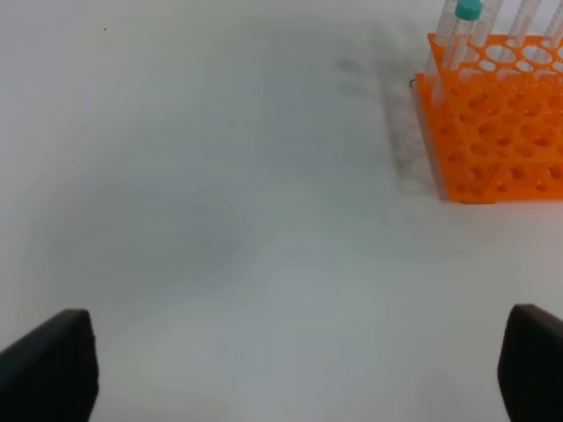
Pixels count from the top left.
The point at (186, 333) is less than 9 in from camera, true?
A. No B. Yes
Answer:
A. No
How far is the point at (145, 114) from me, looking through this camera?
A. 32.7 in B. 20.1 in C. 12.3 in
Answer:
B. 20.1 in
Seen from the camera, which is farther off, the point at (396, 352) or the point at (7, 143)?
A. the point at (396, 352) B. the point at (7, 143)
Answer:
B. the point at (7, 143)
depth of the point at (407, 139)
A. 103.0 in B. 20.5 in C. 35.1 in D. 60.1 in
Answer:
B. 20.5 in
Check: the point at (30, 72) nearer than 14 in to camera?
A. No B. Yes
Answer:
A. No
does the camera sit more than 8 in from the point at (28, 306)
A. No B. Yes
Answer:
B. Yes
